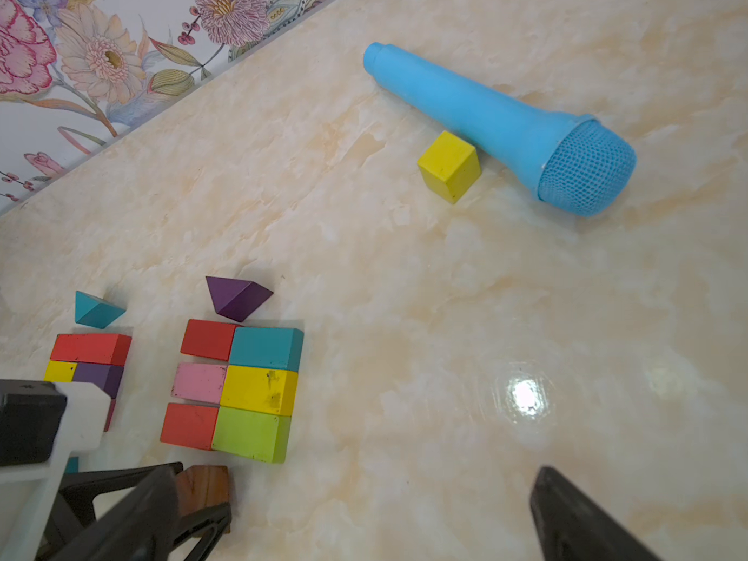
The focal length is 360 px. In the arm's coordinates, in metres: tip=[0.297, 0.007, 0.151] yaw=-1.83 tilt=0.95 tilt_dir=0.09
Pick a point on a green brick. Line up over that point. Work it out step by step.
Green brick: pixel (251, 433)
Going straight down, the gripper lands at: (459, 473)
Error right in the image ≈ -0.146 m
Error up in the image ≈ 0.022 m
Image right, in the arm's axes = (cos(yaw), sin(yaw)) = (cos(-1.83), sin(-1.83)) = (-0.256, -0.967)
Image up, in the arm's axes = (-sin(yaw), cos(yaw)) = (0.967, -0.256)
Move = error right × image right + error up × image up = -0.146 × (-0.256, -0.967) + 0.022 × (0.967, -0.256) = (0.059, 0.136) m
Goal = tip + move = (0.297, 0.007) + (0.059, 0.136) = (0.356, 0.143) m
Distance to move = √(0.059² + 0.136²) = 0.148 m
Lined up already (within 0.02 m)? 0.148 ≥ 0.02, so no
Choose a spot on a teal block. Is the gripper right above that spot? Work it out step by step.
Teal block: pixel (269, 348)
Going straight down, the gripper lands at: (459, 473)
Error right in the image ≈ -0.134 m
Error up in the image ≈ 0.080 m
Image right, in the arm's axes = (cos(yaw), sin(yaw)) = (cos(-1.83), sin(-1.83)) = (-0.256, -0.967)
Image up, in the arm's axes = (-sin(yaw), cos(yaw)) = (0.967, -0.256)
Move = error right × image right + error up × image up = -0.134 × (-0.256, -0.967) + 0.080 × (0.967, -0.256) = (0.112, 0.109) m
Goal = tip + move = (0.297, 0.007) + (0.112, 0.109) = (0.409, 0.116) m
Distance to move = √(0.112² + 0.109²) = 0.156 m
Lined up (within 0.02 m)? 0.156 ≥ 0.02, so no
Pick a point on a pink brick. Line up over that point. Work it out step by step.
Pink brick: pixel (200, 377)
Going straight down, the gripper lands at: (459, 473)
Error right in the image ≈ -0.205 m
Error up in the image ≈ 0.065 m
Image right, in the arm's axes = (cos(yaw), sin(yaw)) = (cos(-1.83), sin(-1.83)) = (-0.256, -0.967)
Image up, in the arm's axes = (-sin(yaw), cos(yaw)) = (0.967, -0.256)
Move = error right × image right + error up × image up = -0.205 × (-0.256, -0.967) + 0.065 × (0.967, -0.256) = (0.115, 0.182) m
Goal = tip + move = (0.297, 0.007) + (0.115, 0.182) = (0.412, 0.189) m
Distance to move = √(0.115² + 0.182²) = 0.215 m
Lined up already (within 0.02 m)? 0.215 ≥ 0.02, so no
